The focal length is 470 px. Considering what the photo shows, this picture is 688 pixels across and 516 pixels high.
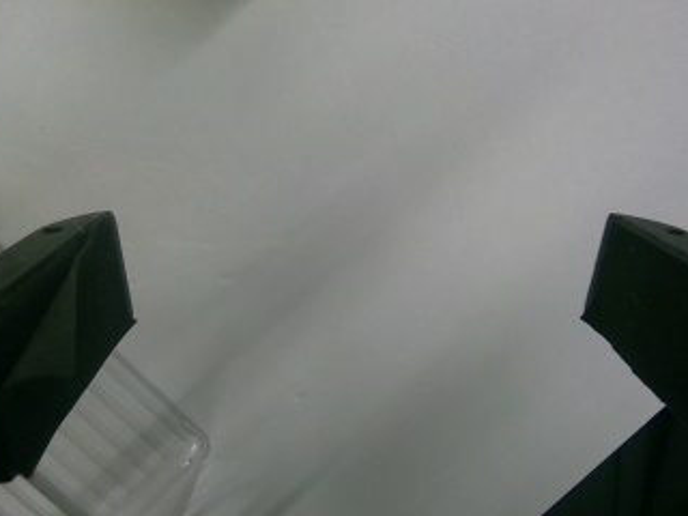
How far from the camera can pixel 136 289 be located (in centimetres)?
17.9

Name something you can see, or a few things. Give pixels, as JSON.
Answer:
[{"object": "clear plastic tray", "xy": [130, 452]}]

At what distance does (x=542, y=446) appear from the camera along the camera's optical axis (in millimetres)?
202

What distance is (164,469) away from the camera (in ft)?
0.62

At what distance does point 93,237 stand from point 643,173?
20.4 cm

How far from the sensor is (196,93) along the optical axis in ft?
0.57

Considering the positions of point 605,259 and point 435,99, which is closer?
point 605,259

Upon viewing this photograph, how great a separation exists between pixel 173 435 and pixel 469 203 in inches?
5.98

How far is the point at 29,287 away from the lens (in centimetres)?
6.3

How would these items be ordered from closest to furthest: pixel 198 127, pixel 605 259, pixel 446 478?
pixel 605 259 < pixel 198 127 < pixel 446 478

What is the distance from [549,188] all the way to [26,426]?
0.19 m

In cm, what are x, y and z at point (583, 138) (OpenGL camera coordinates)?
(9.7, 4.8, -18.9)

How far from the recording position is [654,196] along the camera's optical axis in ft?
0.64

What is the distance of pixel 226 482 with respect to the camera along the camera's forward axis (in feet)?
0.63

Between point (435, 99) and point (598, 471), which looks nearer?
point (435, 99)

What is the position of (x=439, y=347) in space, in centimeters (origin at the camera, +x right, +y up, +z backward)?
(3.9, -3.7, -19.3)

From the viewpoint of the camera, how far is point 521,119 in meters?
0.19

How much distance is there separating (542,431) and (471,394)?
37 millimetres
